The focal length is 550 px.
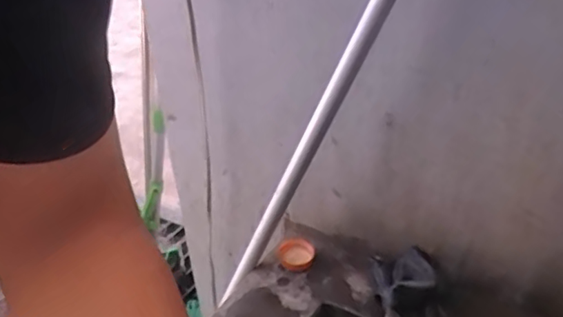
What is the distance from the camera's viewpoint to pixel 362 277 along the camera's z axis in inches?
31.81

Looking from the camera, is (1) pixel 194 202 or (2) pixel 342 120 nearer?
(2) pixel 342 120

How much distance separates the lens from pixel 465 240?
73.6 centimetres

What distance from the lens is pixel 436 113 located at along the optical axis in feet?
2.241

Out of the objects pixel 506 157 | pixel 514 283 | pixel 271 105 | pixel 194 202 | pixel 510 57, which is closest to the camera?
pixel 510 57

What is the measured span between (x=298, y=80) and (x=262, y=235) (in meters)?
0.228

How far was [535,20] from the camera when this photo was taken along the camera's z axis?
0.563m

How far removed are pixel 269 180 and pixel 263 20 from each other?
25.5 cm

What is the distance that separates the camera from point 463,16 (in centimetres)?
62.1

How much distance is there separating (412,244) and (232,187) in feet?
1.062

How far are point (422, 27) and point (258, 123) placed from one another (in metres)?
0.292

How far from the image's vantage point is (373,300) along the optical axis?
75.8 cm

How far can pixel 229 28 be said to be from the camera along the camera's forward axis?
0.786m

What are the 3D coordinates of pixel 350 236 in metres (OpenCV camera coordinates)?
(0.107, 0.121, 0.845)

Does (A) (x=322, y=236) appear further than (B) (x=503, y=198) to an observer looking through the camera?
Yes

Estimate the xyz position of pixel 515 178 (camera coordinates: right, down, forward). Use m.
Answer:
(0.283, 0.024, 0.662)

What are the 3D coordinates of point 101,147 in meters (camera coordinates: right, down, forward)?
(-0.110, -0.007, 0.333)

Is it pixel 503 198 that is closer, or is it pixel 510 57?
pixel 510 57

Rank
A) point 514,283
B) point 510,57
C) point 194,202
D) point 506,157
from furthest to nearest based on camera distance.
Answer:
point 194,202 > point 514,283 > point 506,157 > point 510,57

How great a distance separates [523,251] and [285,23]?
1.399 feet

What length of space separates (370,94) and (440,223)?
0.201 m

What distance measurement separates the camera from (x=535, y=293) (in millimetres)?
725

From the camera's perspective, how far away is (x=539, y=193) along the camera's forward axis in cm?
65.6
